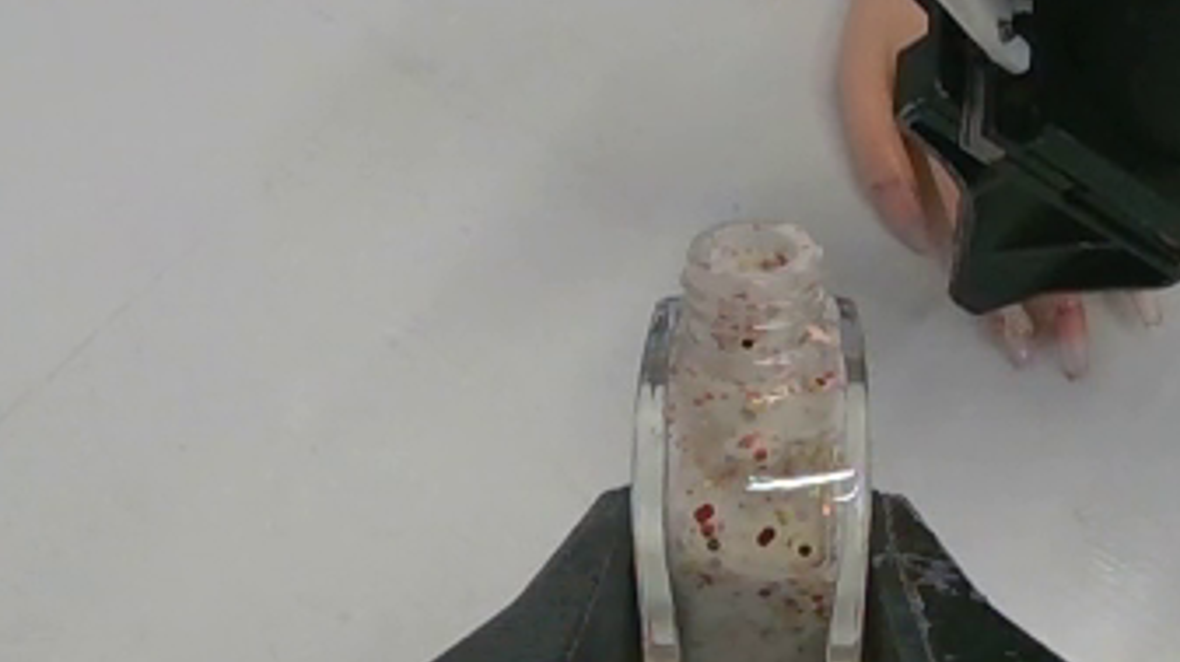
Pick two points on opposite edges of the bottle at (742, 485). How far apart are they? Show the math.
Actual span ≈ 2.0 cm
Endpoints: (635, 485), (866, 485)
Apparent span = 866 - 635 = 231 px
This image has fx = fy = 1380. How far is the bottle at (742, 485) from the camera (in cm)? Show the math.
Distance from the camera = focal length · actual span / apparent span = 1380 · 2.0 / 231 = 11.9 cm
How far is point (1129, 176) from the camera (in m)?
0.320
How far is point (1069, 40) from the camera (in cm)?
31.5
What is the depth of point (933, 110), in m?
0.316
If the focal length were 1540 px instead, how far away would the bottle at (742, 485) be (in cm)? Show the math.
Distance from the camera = focal length · actual span / apparent span = 1540 · 2.0 / 231 = 13.3 cm
